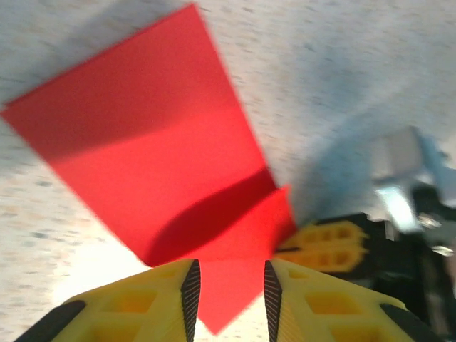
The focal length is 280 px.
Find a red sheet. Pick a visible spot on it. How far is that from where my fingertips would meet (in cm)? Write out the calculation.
Where the fingertips would meet: pixel (231, 272), depth ≈ 9.3 cm
Red sheet: pixel (141, 127), depth ≈ 14.5 cm
Ahead = object depth − fingertip depth = 14.5 − 9.3 = 5.2 cm
Right of the fingertips ≈ -4.7 cm
Down from the fingertips ≈ -5.7 cm
Straight-line distance = √(ahead² + right² + down²) = √(5.2² + (-4.7)² + (-5.7)²) = 9.0 cm
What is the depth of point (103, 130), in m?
0.137
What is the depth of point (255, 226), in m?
0.195
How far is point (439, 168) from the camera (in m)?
0.117
